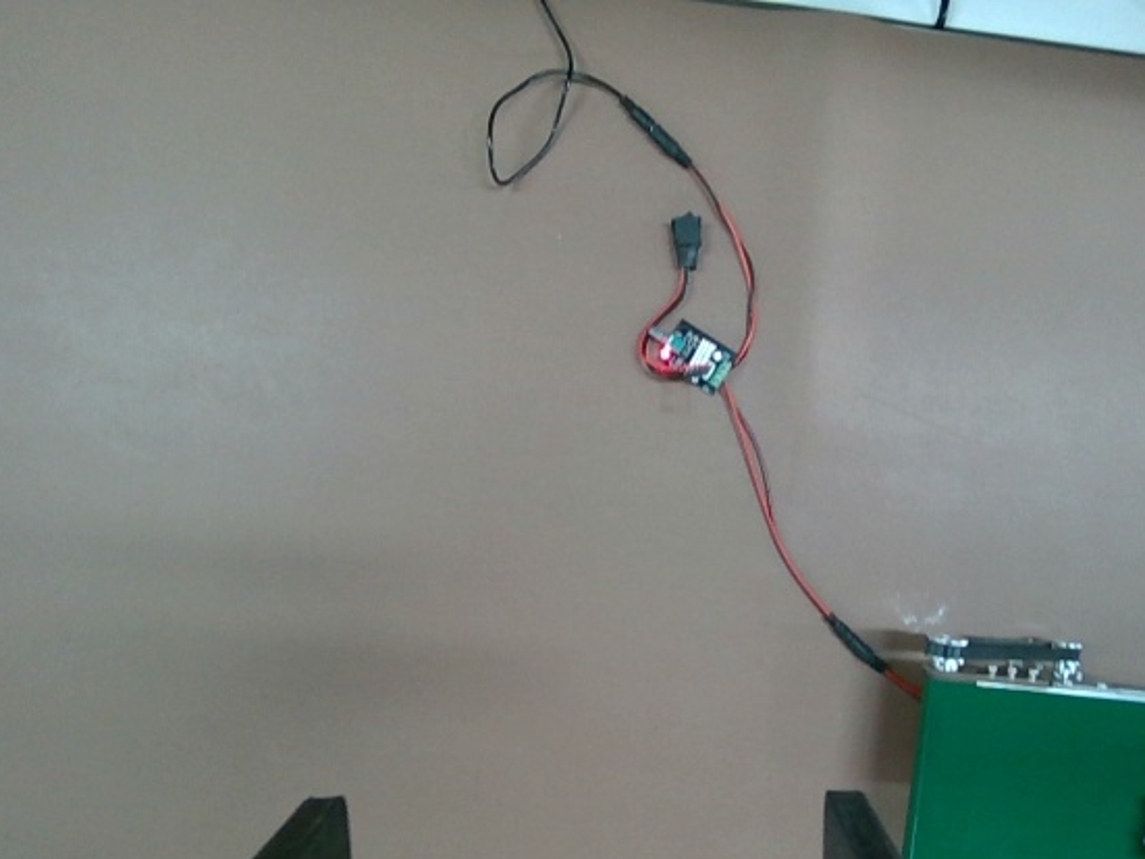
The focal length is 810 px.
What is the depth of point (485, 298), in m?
0.584
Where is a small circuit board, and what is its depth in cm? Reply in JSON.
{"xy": [693, 352], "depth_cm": 57.9}
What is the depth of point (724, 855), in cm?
61.6
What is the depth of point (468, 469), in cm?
59.2
